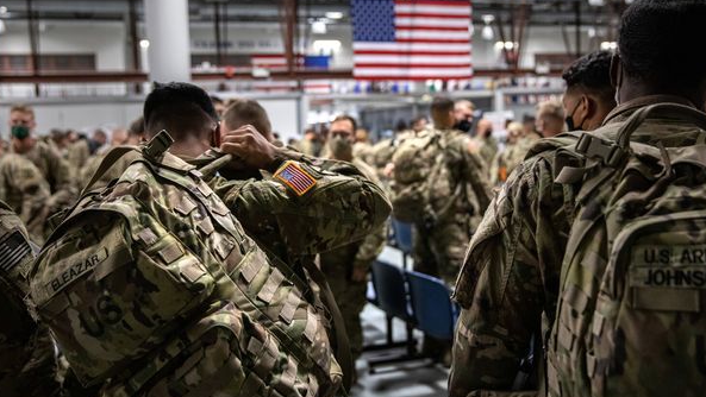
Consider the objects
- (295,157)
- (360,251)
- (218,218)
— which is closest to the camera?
(218,218)

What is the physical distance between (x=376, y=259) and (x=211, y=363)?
11.7ft

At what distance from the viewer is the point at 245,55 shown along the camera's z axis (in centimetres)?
2033

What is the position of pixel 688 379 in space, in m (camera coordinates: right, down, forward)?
(0.57, 0.31, 1.17)

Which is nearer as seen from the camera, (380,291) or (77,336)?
(77,336)

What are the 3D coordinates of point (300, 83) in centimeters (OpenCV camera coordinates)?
(-95, -208, 1246)

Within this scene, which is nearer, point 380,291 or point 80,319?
point 80,319

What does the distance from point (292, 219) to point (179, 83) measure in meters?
0.55

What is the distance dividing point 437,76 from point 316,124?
7916 millimetres

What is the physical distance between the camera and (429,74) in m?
8.23

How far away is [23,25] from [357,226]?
63.3ft

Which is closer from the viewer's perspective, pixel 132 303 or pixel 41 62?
pixel 132 303

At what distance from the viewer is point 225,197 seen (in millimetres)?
2083

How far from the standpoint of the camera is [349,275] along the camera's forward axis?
457cm

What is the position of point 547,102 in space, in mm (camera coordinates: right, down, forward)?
(1118, -552, 3987)

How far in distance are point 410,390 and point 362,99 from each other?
10.2 metres

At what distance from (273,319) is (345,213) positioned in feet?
1.77

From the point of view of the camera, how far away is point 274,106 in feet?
47.1

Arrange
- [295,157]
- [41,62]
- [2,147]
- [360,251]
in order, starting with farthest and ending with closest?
[41,62]
[2,147]
[360,251]
[295,157]

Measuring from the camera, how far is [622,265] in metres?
1.19

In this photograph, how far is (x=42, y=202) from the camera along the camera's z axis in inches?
234

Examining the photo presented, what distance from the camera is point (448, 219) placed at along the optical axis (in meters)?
5.45

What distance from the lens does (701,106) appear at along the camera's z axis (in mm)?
1482
